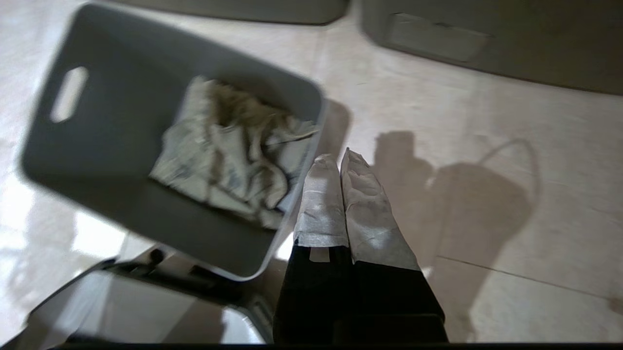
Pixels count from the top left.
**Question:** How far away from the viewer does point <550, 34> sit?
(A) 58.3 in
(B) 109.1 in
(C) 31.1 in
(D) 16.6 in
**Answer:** D

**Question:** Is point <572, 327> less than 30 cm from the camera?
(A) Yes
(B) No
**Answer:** B

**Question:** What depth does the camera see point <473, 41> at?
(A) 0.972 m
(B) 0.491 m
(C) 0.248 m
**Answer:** B

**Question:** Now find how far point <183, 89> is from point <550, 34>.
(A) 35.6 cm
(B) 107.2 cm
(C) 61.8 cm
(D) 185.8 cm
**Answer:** C

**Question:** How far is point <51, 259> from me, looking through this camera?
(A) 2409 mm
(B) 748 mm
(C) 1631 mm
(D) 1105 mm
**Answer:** B

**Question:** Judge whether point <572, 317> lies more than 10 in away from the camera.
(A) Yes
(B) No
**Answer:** A

